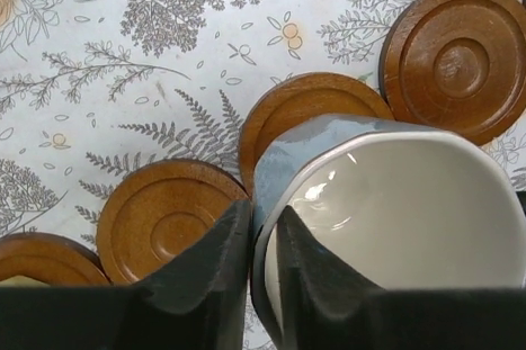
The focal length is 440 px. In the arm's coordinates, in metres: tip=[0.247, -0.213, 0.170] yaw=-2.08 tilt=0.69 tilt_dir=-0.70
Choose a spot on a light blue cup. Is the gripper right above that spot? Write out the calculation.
Light blue cup: pixel (300, 169)
Spot straight below the gripper: (263, 212)
Gap right in the picture ≈ 0.006 m
Gap up in the picture ≈ 0.020 m
Picture right, in the arm's axes = (cos(yaw), sin(yaw)) = (cos(-2.08), sin(-2.08)) = (-0.487, -0.873)
Picture up, in the arm's axes = (-sin(yaw), cos(yaw)) = (0.873, -0.487)
Move = gap right × picture right + gap up × picture up = 0.006 × (-0.487, -0.873) + 0.020 × (0.873, -0.487) = (0.015, -0.015) m
Target = tip + move = (0.247, -0.213) + (0.015, -0.015) = (0.262, -0.228) m
Distance to move = √(0.015² + (-0.015)²) = 0.021 m
Lined up (within 0.02 m)? 0.021 ≥ 0.02, so no
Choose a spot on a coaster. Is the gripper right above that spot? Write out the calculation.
Coaster: pixel (460, 54)
Spot straight below the gripper: (263, 212)
Gap right in the picture ≈ 0.152 m
Gap up in the picture ≈ 0.058 m
Picture right, in the arm's axes = (cos(yaw), sin(yaw)) = (cos(-2.08), sin(-2.08)) = (-0.487, -0.873)
Picture up, in the arm's axes = (-sin(yaw), cos(yaw)) = (0.873, -0.487)
Move = gap right × picture right + gap up × picture up = 0.152 × (-0.487, -0.873) + 0.058 × (0.873, -0.487) = (-0.023, -0.161) m
Target = tip + move = (0.247, -0.213) + (-0.023, -0.161) = (0.224, -0.374) m
Distance to move = √((-0.023)² + (-0.161)²) = 0.163 m
Lined up (within 0.02 m)? 0.163 ≥ 0.02, so no
